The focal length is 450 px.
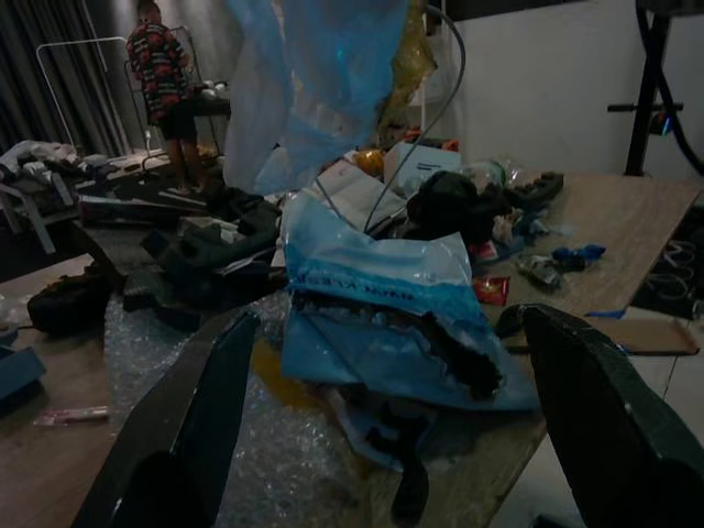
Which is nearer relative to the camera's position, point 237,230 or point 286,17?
point 286,17

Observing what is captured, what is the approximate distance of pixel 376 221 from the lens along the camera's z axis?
0.552 m

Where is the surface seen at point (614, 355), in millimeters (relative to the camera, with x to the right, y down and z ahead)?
(47, 17, 80)

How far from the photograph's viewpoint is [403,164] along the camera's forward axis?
64.5 centimetres

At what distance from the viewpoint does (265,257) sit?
40.3cm

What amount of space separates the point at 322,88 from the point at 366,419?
20.8 cm

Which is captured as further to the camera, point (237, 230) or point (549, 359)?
point (237, 230)

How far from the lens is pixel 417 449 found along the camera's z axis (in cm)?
28.0

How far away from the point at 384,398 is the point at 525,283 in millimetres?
240

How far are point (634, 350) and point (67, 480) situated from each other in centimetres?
42.0

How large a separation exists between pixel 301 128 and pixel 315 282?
104 millimetres

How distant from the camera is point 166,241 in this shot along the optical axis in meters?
0.370

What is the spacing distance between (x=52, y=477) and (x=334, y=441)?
19.5 cm

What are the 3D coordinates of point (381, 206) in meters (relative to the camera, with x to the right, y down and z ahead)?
(0.034, -0.070, 0.571)

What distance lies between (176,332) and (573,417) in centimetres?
31.2

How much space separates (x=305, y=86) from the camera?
25.4cm

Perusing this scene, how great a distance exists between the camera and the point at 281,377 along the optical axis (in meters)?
0.283

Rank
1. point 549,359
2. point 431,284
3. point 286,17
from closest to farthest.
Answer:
point 549,359
point 286,17
point 431,284

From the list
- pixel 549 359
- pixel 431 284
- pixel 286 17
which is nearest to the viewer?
pixel 549 359

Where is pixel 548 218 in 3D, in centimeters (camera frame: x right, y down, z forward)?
(26.6, -5.8, 60.9)

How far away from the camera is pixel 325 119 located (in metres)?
0.267

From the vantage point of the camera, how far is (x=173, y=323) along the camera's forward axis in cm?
34.2

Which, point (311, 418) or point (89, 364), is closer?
point (311, 418)
